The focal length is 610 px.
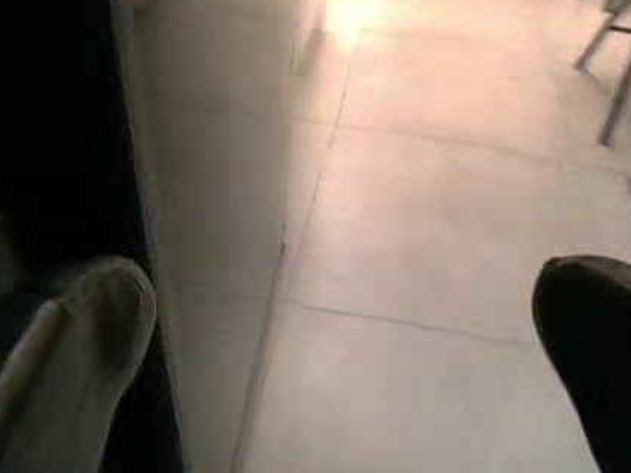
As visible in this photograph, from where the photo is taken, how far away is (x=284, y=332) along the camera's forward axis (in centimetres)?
98.0

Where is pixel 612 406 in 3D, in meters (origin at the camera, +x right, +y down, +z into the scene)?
(0.040, 0.023, 0.081)

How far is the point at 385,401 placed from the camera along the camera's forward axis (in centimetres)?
90.4

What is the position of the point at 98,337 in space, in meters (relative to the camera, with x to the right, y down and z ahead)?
(-0.029, 0.014, 0.082)

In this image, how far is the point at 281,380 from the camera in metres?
0.921

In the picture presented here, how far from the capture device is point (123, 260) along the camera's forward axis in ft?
0.323

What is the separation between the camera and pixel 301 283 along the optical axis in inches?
41.51

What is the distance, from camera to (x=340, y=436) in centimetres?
86.9

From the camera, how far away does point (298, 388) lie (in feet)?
3.000

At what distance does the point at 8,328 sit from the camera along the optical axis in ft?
0.234

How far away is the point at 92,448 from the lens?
85 millimetres

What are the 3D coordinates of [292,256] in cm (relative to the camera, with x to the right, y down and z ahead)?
(-4.2, 3.6, 109.9)
